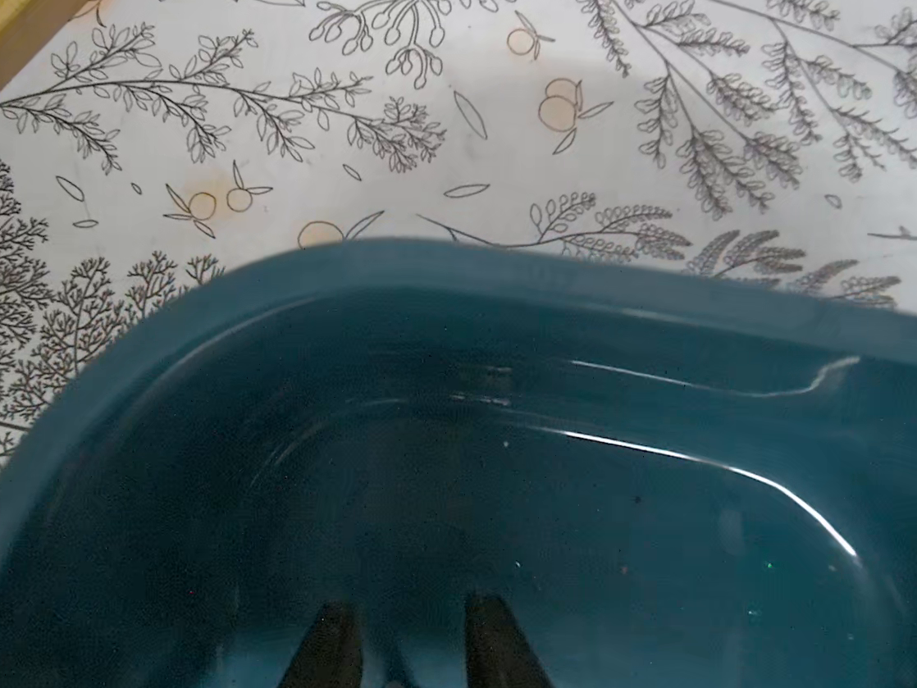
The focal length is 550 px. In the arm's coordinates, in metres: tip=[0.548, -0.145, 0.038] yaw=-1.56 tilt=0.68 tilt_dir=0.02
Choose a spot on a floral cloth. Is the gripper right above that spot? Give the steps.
Floral cloth: pixel (768, 50)
Spot straight below the gripper: (401, 587)
Gap right in the image ~ 0.090 m
Gap up in the image ~ 0.115 m
Image right, in the arm's axes = (cos(yaw), sin(yaw)) = (cos(-1.56), sin(-1.56)) = (0.011, -1.000)
Image up, in the arm's axes = (-sin(yaw), cos(yaw)) = (1.000, 0.011)
Move = gap right * image right + gap up * image up = 0.090 * (0.011, -1.000) + 0.115 * (1.000, 0.011) = (0.116, -0.089) m
New position = tip + move = (0.548, -0.145) + (0.116, -0.089) = (0.664, -0.234) m
Length of the move = sqrt(0.116**2 + (-0.089)**2) = 0.146 m
Lined up (within 0.02 m)? 0.146 >= 0.02, so no
